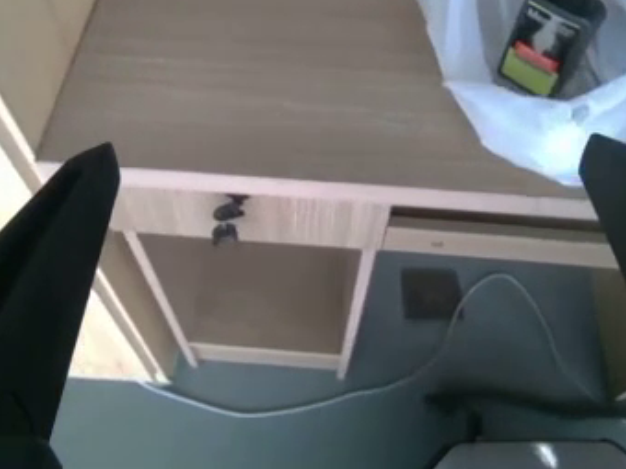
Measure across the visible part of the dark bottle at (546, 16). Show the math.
True size ≈ 6.0 cm
Edges: (522, 5), (590, 38)
Size in the image = √((590 − 522)² + (38 − 5)²) = 76 px
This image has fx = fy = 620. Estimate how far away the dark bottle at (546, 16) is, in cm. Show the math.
Depth = focal length × true size ÷ size in the image = 620 × 6.0 ÷ 76 = 48.9 cm
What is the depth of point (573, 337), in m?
1.133
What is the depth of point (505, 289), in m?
1.187
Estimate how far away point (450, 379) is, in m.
1.091
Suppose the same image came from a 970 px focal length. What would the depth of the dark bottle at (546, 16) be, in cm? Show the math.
Depth = focal length × true size ÷ size in the image = 970 × 6.0 ÷ 76 = 76.6 cm
